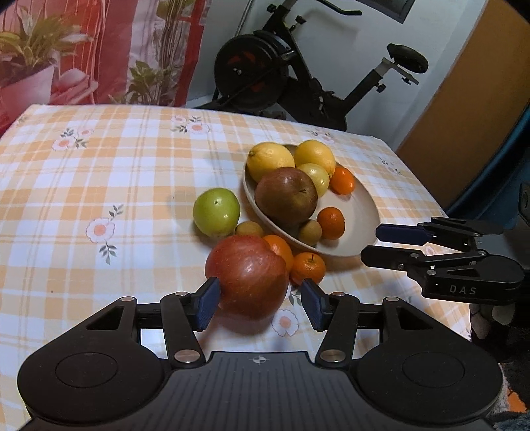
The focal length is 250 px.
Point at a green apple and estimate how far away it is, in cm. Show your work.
Pixel: (216, 212)
Edges: (194, 223), (239, 203)
Apparent size = sqrt((239 - 194)**2 + (223 - 203)**2) = 49 px
Physical size ~ 4.6 cm
Depth = focal length * physical size / apparent size = 250 * 4.6 / 49 = 23.5 cm
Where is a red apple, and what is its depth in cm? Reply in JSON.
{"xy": [247, 277], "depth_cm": 15.1}
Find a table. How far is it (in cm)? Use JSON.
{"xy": [99, 172], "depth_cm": 24.5}
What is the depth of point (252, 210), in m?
0.284
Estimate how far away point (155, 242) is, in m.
0.218
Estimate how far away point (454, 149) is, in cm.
66.2
